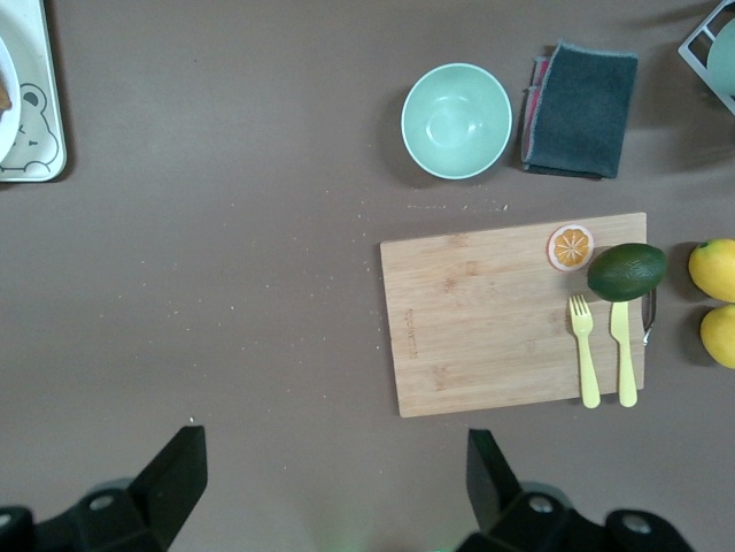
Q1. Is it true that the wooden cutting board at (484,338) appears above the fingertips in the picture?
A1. Yes.

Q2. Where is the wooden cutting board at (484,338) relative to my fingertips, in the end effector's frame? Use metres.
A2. 0.160 meters to the right, 0.065 meters down, 0.399 meters forward.

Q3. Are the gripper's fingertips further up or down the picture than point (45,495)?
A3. Up.

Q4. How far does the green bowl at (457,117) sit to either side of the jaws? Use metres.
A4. 0.115 meters to the right.

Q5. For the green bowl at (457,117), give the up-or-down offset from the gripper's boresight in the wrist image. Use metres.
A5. 0.203 meters up.

